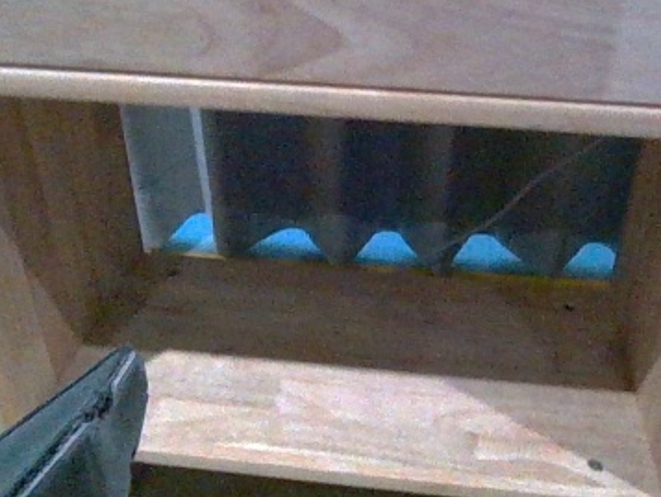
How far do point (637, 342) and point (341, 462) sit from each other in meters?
0.303

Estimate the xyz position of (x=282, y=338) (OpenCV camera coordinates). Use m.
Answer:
(-0.051, 0.096, 0.802)

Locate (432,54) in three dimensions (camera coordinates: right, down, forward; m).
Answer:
(0.058, -0.111, 0.417)

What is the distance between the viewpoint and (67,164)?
0.704 meters

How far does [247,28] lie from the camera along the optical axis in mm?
427

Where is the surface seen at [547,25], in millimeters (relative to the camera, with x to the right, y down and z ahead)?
(118, -122, 394)

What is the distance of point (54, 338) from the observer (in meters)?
0.720

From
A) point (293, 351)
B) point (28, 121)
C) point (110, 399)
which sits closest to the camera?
point (110, 399)

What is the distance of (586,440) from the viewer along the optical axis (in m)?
0.665

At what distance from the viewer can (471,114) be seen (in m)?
0.429

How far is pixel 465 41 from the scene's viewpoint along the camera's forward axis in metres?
0.408

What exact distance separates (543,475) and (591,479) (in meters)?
0.042

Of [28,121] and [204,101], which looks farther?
[28,121]

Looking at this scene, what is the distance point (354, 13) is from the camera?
1.344 feet

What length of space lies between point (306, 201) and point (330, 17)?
513 millimetres

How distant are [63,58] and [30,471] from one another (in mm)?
429

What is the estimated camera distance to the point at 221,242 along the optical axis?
0.948 m

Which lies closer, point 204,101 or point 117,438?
point 117,438

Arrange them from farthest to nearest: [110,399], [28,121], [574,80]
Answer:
[28,121], [574,80], [110,399]

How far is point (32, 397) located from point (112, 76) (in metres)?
0.360

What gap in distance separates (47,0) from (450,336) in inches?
20.71

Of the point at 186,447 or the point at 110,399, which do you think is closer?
the point at 110,399

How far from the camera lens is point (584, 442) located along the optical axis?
66.3 cm
